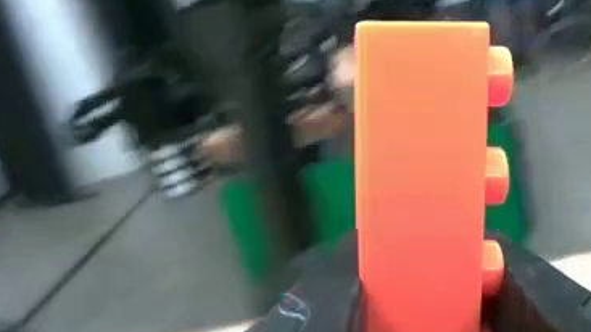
the spot at (x=277, y=153) distance from lens = 0.4 m.
the spot at (x=153, y=261) distance from lens = 3.0 m.
the spot at (x=26, y=115) distance from lens = 4.4 m.
the spot at (x=76, y=265) distance from lens = 3.3 m.
the spot at (x=7, y=253) distance from lens = 3.9 m.
the spot at (x=226, y=42) distance from lens = 0.4 m.
depth of the spot at (x=202, y=163) = 1.8 m.
3D dist the spot at (x=153, y=261) to the long orange block seen at (x=424, y=187) = 3.1 m.
